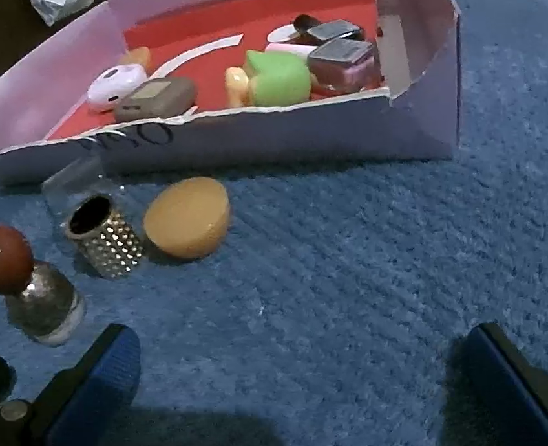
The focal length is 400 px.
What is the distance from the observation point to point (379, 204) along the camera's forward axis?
157 mm

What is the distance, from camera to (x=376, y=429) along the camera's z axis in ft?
0.326

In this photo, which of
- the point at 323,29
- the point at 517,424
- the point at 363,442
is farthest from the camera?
the point at 323,29

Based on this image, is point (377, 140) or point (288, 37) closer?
point (377, 140)

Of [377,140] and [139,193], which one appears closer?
[377,140]

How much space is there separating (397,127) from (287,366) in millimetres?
101

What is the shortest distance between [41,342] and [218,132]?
0.124 m

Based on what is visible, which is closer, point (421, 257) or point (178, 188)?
point (421, 257)

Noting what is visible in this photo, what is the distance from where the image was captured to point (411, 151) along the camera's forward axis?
16.4 centimetres

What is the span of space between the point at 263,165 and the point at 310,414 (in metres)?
0.120

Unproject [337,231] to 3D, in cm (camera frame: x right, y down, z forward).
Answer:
(2.5, 0.3, 15.3)

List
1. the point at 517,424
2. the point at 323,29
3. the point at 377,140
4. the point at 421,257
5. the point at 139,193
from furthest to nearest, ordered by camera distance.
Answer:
the point at 323,29 → the point at 139,193 → the point at 377,140 → the point at 421,257 → the point at 517,424

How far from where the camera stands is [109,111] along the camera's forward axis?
28.7 centimetres

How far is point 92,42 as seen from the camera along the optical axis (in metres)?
0.338

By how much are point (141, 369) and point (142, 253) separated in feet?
0.186

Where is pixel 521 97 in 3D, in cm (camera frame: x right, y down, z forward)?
(13.8, -7.0, 18.3)

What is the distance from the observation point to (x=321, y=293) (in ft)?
0.445

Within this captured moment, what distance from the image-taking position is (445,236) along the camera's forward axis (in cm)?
13.7

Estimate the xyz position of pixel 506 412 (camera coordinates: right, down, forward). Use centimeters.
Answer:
(5.5, 4.6, 7.5)

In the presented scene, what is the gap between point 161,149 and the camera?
184mm

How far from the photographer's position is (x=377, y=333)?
120 millimetres

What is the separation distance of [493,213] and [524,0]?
0.313 metres
